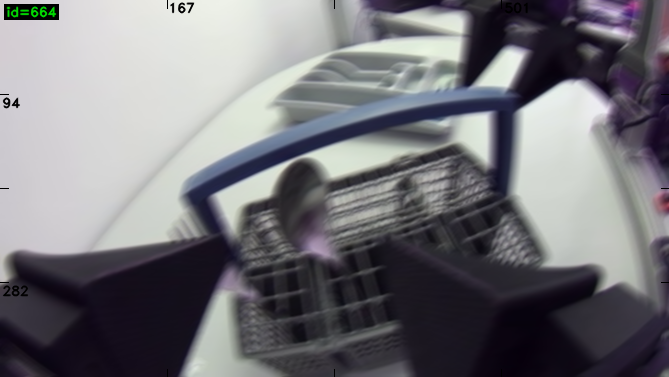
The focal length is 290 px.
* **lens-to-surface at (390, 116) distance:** 14.5 cm
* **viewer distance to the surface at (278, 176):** 48.5 cm
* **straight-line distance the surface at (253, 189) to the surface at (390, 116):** 36.7 cm
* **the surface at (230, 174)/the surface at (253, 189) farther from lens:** the surface at (253, 189)
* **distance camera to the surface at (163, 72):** 57.0 cm
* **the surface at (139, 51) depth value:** 49.7 cm
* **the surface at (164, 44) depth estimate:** 55.3 cm
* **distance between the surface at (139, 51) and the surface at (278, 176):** 43.8 cm
